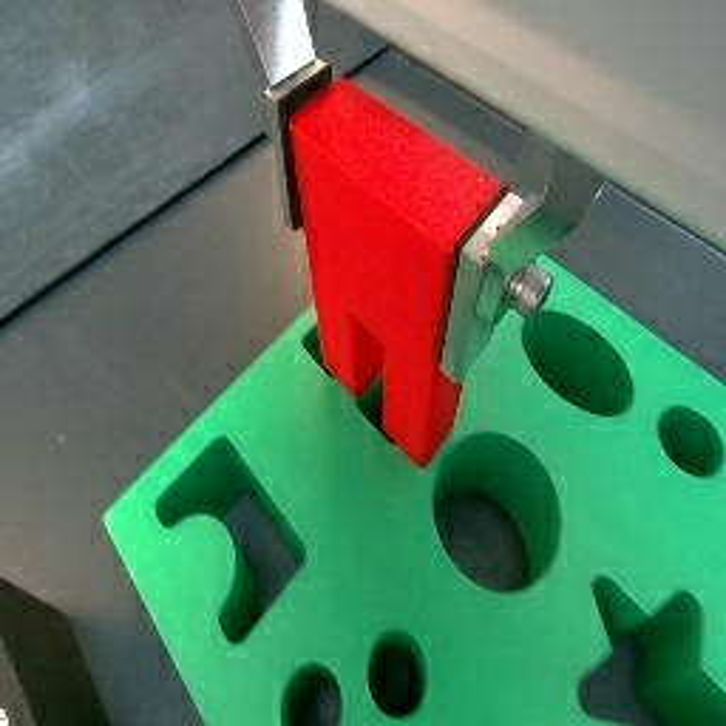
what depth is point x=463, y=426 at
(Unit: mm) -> 201
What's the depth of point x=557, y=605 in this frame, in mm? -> 166
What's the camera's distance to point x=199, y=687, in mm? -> 159
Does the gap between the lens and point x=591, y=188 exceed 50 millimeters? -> yes
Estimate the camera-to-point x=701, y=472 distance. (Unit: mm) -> 203
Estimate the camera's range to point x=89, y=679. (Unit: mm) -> 203
